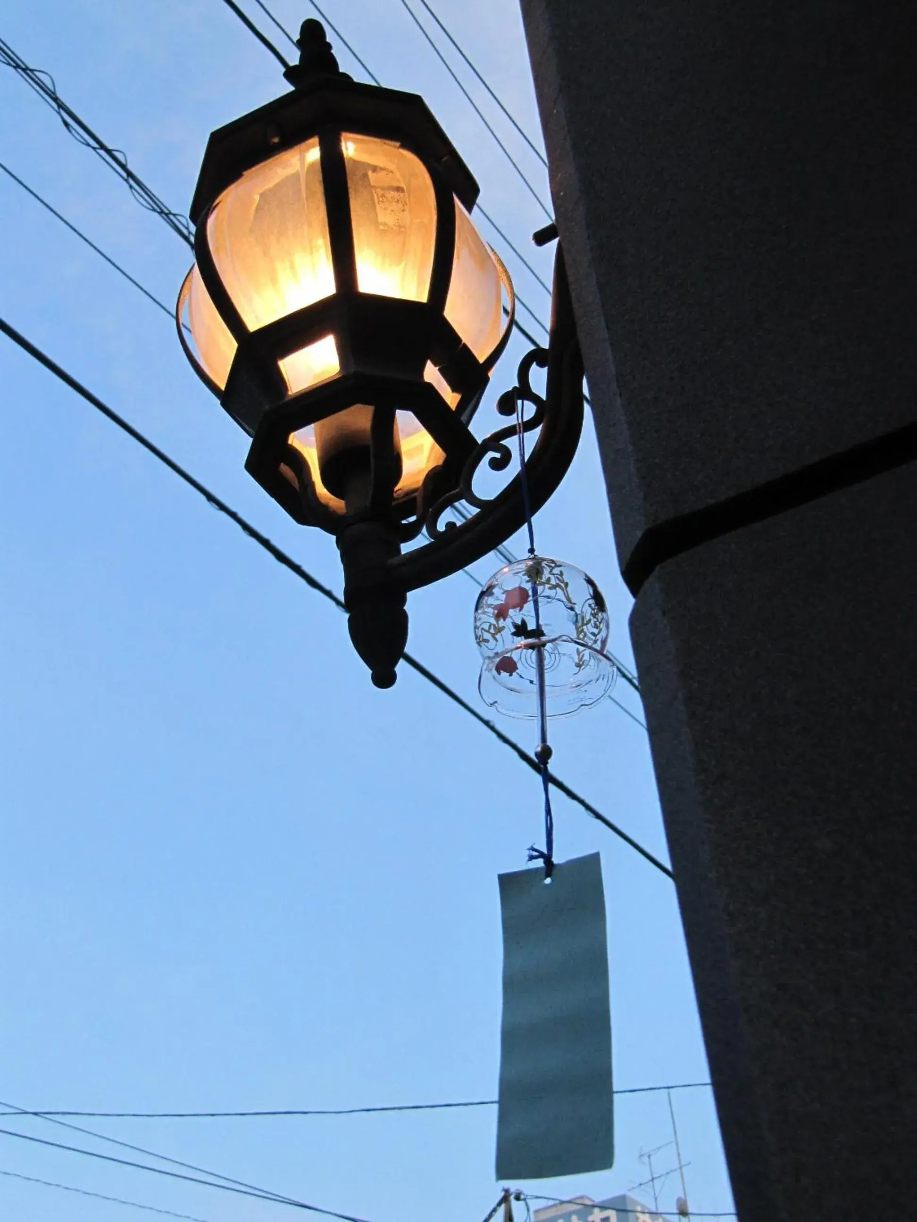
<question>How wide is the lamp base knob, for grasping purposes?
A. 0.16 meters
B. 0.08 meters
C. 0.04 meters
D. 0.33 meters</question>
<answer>C</answer>
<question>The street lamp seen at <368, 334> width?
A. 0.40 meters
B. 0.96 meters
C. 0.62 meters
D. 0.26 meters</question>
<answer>D</answer>
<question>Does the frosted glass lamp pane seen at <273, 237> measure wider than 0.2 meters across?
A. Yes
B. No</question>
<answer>B</answer>
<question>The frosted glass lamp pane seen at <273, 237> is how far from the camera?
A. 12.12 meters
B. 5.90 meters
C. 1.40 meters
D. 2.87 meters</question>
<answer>C</answer>
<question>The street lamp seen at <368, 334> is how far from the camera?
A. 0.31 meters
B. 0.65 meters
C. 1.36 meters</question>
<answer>C</answer>
